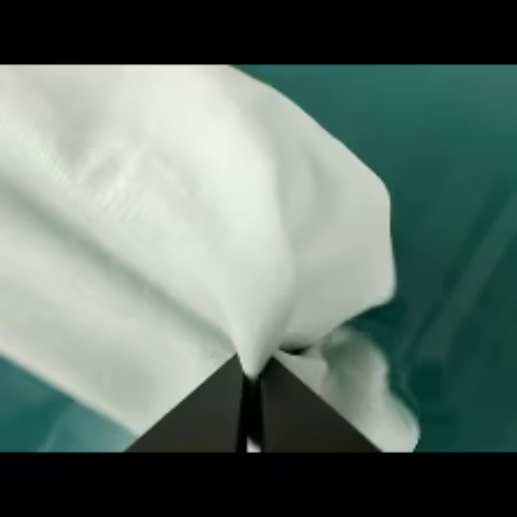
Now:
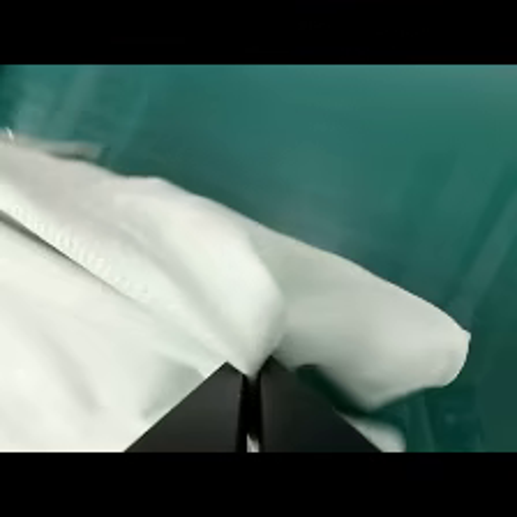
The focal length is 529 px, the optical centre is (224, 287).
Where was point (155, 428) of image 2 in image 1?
on the gripper
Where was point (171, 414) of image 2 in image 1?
on the gripper
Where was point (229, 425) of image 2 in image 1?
on the gripper
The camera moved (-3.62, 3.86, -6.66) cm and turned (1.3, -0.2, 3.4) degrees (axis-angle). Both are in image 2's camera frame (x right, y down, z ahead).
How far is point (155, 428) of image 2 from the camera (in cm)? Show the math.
Match in image 1: it moves with the camera, so can't triangulate
Depth: about 11.3 cm
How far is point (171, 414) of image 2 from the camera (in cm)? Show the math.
Match in image 1: it moves with the camera, so can't triangulate
Depth: about 12.0 cm
